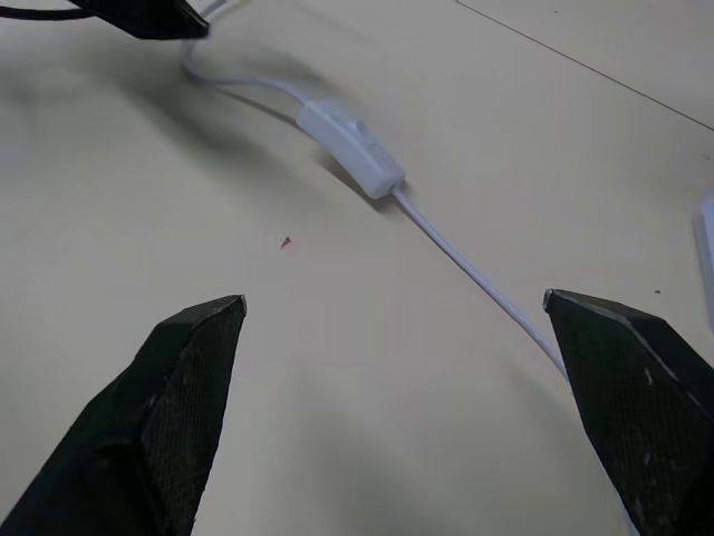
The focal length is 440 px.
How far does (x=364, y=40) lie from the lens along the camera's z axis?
1.003 feet

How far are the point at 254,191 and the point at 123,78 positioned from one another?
5.54 inches

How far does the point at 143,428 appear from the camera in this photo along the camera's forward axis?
0.057 meters

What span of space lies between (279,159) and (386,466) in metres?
0.173

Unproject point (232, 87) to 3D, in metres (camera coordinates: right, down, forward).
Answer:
(-0.075, -0.114, 0.278)

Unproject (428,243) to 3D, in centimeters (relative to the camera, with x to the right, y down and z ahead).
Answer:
(3.6, -1.1, 20.7)

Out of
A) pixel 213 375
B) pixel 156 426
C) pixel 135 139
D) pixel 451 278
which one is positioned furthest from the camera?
pixel 135 139

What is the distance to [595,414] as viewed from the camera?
81mm

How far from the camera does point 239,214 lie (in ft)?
0.722

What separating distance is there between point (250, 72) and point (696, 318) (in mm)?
279

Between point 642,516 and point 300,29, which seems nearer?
point 642,516

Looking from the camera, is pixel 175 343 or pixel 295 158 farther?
pixel 295 158

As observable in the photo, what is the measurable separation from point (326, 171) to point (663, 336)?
0.188 m

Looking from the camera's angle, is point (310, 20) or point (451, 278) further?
point (310, 20)

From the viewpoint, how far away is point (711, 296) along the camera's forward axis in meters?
0.184

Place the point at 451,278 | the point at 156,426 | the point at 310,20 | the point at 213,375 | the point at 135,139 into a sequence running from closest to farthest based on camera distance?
the point at 156,426
the point at 213,375
the point at 451,278
the point at 135,139
the point at 310,20

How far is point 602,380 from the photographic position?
79mm

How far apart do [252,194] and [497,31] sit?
0.217 metres

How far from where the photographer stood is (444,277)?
0.195 metres

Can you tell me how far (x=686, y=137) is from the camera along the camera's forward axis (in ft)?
0.809

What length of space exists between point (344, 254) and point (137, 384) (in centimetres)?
14.7

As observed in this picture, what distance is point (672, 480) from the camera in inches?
2.45

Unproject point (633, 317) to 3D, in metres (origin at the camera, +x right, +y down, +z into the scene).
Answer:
(0.048, 0.009, 0.075)
